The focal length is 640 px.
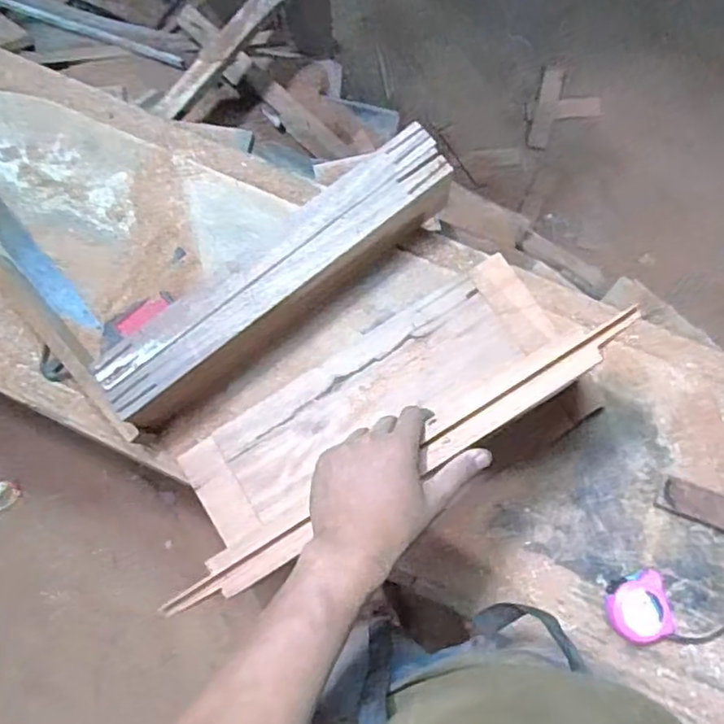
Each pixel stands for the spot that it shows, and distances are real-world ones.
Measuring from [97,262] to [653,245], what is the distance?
5.192 feet

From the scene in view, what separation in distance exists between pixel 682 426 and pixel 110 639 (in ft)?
4.106

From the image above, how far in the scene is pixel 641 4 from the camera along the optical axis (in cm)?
171.3

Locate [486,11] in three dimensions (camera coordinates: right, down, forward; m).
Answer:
(0.348, -0.982, 1.793)

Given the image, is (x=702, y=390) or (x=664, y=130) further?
(x=664, y=130)

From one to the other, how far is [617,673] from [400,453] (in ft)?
1.431

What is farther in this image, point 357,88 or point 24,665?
point 357,88

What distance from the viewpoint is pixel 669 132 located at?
1.783 metres

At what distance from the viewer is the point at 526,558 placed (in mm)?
733

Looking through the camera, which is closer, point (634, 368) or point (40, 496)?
point (634, 368)

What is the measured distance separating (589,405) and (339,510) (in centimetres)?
42.2

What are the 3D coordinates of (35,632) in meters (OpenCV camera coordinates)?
(-0.735, 0.609, 1.438)

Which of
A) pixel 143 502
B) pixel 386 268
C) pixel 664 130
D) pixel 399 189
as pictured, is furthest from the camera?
pixel 664 130

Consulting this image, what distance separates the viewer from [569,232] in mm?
1751

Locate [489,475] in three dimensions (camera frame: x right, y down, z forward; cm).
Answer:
(15.3, 13.6, 76.8)

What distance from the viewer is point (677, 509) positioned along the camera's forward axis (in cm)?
72.5

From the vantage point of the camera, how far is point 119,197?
86.2cm

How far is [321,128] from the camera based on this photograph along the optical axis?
1285 mm

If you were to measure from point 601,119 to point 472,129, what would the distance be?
360 mm

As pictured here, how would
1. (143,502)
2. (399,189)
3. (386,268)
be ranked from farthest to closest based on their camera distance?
(143,502), (386,268), (399,189)

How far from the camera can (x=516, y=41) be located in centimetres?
179.0

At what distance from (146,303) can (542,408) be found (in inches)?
20.18

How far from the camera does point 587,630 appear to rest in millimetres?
715
